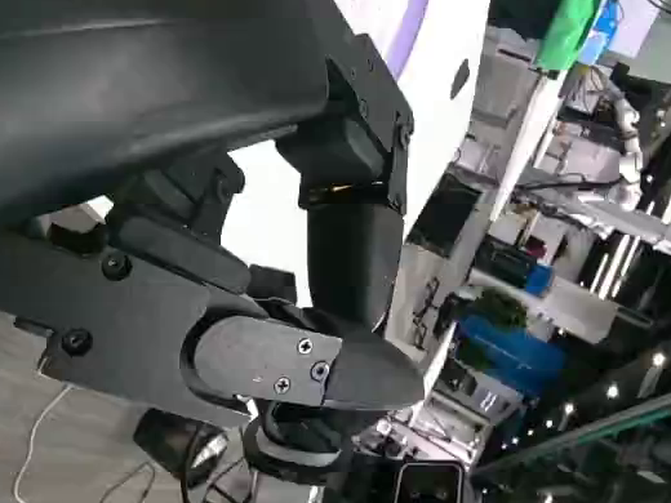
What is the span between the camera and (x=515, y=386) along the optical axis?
16.404 feet

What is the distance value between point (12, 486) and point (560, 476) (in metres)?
4.481

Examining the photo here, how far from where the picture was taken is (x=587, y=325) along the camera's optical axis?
463.4 cm

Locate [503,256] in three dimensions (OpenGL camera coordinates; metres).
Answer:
(1.610, -0.043, -4.863)

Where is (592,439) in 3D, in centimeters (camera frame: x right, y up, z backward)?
(214.3, -157.2, -420.4)

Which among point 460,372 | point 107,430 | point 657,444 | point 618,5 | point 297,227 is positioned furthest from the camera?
point 460,372

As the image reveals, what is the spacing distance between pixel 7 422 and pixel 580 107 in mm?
2618

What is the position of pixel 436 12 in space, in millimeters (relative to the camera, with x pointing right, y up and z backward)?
(100, 237, -497)

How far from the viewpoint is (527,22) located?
929 millimetres

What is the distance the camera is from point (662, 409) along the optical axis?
11.596 ft

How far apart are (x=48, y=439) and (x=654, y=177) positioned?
5304mm

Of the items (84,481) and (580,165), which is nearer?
(84,481)

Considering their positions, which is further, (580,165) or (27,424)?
(580,165)

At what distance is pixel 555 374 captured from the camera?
484.9 cm

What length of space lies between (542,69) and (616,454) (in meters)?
4.026

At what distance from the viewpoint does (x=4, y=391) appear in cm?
121.9

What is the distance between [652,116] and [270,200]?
242.8cm

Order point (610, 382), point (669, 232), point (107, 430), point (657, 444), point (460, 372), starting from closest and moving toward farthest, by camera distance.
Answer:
point (107, 430) < point (669, 232) < point (657, 444) < point (610, 382) < point (460, 372)

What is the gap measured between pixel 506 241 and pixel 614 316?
1.164 m

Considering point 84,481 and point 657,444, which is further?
point 657,444

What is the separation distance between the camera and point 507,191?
1529 mm

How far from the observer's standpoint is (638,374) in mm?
4102

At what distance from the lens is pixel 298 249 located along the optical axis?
0.456 metres
